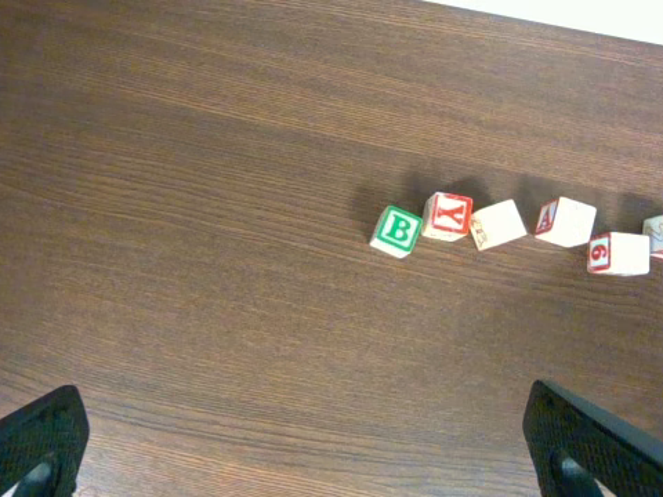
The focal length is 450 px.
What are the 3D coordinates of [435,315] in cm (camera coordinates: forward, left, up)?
(37.6, -8.6, -5.5)

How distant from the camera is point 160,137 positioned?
38.6cm

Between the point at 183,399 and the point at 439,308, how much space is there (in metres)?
0.222

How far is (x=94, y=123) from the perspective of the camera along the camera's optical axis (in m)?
0.384

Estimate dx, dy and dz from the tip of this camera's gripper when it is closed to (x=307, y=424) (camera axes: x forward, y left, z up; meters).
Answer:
(0.261, 0.014, -0.106)

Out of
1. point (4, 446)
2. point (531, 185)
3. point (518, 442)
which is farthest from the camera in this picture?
point (531, 185)

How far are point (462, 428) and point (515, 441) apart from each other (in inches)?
1.74

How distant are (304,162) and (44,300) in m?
0.246

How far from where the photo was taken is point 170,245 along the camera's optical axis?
372mm

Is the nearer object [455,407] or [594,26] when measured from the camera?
[455,407]

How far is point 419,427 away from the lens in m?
0.361

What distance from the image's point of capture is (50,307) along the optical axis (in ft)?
1.172

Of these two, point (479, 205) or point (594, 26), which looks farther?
point (594, 26)

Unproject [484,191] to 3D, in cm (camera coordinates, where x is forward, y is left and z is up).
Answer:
(39.5, -13.2, 5.0)

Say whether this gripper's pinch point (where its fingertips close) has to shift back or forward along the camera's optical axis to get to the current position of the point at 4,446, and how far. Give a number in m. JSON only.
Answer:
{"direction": "back", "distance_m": 0.027}

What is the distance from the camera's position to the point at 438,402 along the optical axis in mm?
365

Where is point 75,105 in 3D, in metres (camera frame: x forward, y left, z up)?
(0.386, 0.228, 0.127)

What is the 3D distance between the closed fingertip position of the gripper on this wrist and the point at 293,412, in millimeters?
280

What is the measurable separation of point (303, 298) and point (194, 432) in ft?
0.449

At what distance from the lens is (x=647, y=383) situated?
14.88 inches

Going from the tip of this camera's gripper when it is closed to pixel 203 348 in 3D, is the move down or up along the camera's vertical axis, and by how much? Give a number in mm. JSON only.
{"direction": "down", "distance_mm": 47}

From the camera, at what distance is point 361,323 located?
1.218 feet

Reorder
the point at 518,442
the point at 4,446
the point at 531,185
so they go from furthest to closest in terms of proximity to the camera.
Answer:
1. the point at 531,185
2. the point at 518,442
3. the point at 4,446

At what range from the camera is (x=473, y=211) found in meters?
0.390

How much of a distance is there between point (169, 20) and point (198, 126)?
0.109 metres

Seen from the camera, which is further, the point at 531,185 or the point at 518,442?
the point at 531,185

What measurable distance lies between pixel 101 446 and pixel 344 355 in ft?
0.675
